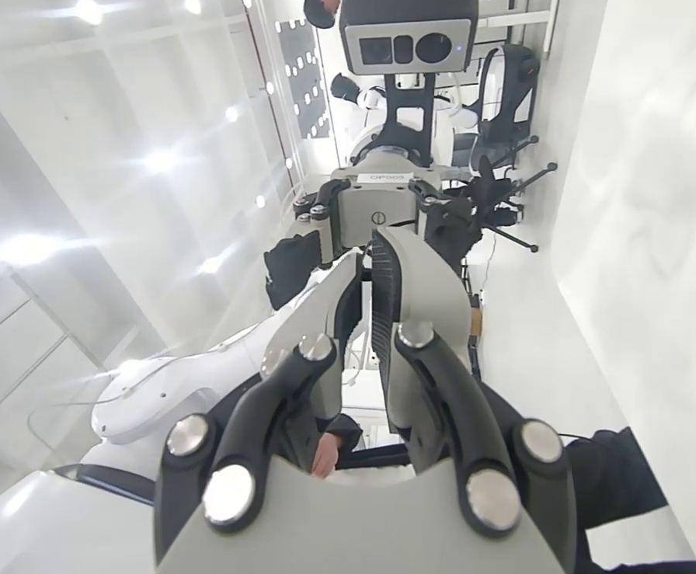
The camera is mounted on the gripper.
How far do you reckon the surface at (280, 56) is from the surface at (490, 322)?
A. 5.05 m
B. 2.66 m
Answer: A
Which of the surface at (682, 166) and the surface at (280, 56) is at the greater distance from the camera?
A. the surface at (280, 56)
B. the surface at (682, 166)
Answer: A
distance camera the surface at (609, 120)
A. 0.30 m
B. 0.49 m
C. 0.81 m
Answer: A
